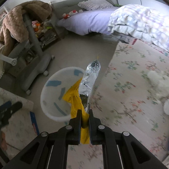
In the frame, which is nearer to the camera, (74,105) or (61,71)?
(74,105)

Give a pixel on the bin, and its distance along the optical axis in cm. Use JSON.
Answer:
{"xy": [57, 93], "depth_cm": 33.4}

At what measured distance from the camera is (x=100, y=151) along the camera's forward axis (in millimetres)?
117

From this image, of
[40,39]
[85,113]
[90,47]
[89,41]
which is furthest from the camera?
[40,39]

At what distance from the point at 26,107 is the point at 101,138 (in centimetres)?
62.5

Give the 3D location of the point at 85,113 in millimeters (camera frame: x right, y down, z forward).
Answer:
(1, 36, 95)

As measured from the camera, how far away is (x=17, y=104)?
129mm

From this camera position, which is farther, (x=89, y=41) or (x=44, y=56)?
(x=89, y=41)

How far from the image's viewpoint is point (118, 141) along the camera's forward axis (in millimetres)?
56

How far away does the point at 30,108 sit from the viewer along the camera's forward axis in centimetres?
49.6

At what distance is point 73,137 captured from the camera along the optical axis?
6.1cm

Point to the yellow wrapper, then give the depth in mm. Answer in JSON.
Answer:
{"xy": [83, 98], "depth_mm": 102}

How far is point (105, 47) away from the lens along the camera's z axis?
2.626 feet

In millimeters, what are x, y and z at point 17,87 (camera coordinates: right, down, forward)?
(-1120, 16, 994)

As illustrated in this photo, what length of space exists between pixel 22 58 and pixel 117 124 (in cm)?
170.0

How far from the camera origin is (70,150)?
13.2 cm

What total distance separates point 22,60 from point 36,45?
729 millimetres

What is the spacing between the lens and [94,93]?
0.654ft

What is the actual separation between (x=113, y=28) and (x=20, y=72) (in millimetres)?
1614
